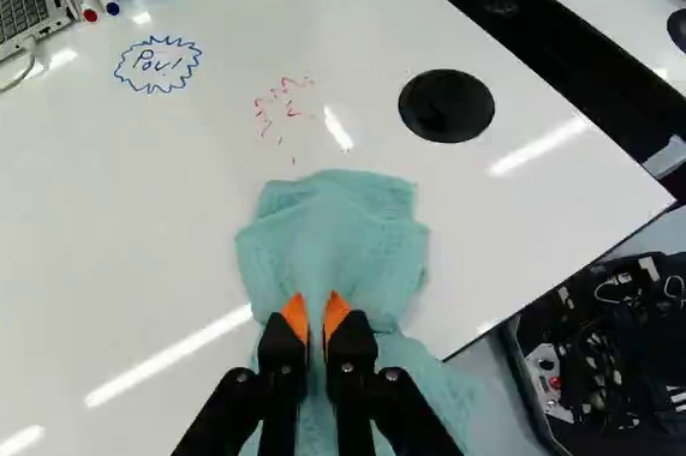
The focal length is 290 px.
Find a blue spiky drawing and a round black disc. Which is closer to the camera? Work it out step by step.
Blue spiky drawing: at (157, 65), depth ≈ 33.9 cm
Round black disc: at (445, 105), depth ≈ 27.9 cm
Compare the depths: 27.9 < 33.9
Closer to the camera: round black disc
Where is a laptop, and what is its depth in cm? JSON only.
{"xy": [7, 3], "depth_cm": 39.5}
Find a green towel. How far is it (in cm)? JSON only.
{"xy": [338, 225], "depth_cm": 21.7}
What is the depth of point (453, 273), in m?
0.231
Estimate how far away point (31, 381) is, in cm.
23.8
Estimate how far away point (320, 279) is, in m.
0.194
